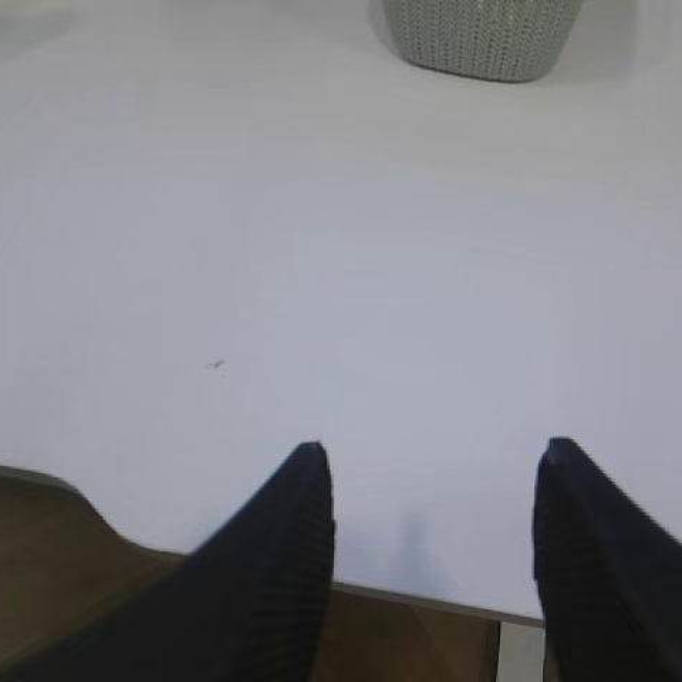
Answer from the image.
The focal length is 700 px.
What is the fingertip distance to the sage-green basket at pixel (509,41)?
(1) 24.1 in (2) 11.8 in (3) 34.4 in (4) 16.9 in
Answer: 4
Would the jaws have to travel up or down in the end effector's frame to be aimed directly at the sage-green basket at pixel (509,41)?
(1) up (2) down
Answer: 1
